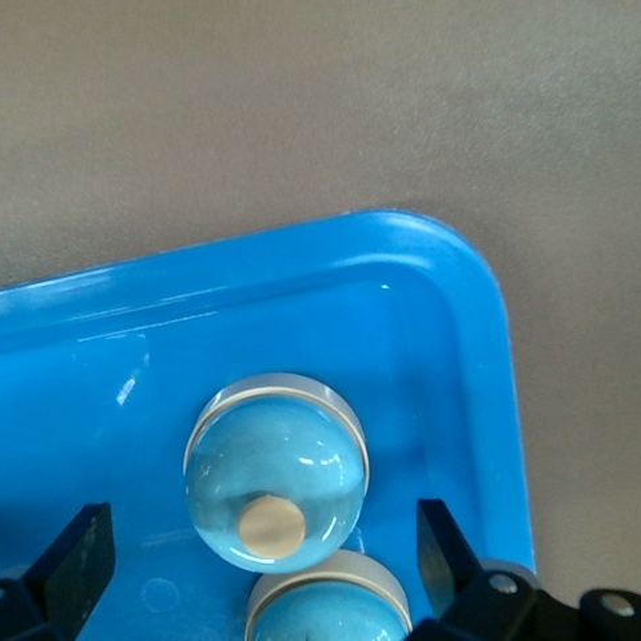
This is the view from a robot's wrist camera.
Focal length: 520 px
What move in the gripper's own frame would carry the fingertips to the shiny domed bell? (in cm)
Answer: Right by 0.4 cm, up by 1.8 cm, back by 1.0 cm
